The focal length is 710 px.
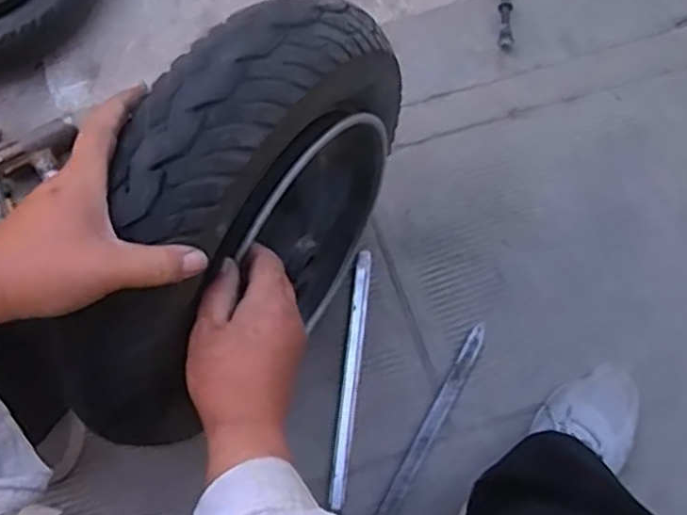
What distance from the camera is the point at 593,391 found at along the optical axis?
0.718 meters

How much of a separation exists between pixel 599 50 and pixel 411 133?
0.269m

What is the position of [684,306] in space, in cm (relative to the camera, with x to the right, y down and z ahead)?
(39.0, 5.6, 80.6)

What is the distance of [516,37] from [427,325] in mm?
390

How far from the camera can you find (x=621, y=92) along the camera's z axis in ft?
2.881

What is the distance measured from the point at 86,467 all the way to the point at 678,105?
0.807 m

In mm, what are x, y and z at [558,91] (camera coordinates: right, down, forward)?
(265, -204, 875)

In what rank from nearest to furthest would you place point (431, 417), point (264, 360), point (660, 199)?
point (264, 360) < point (431, 417) < point (660, 199)

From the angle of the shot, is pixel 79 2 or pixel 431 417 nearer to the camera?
pixel 431 417

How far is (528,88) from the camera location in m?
0.875

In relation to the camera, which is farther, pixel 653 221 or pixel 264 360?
pixel 653 221

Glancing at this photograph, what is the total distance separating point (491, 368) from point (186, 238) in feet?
1.481

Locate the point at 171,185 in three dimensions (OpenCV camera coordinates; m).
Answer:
(-0.099, -0.041, 0.411)

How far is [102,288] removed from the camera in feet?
1.279

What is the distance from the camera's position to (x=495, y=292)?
2.592 feet

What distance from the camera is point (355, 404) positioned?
763 millimetres

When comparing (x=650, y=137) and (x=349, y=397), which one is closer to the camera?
(x=349, y=397)

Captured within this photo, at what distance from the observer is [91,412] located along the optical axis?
1.601 feet

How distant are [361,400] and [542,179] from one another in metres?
0.331

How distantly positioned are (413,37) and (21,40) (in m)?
0.470

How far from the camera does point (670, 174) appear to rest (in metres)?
0.845

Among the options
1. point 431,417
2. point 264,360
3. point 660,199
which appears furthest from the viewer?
point 660,199

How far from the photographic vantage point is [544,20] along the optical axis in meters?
0.906
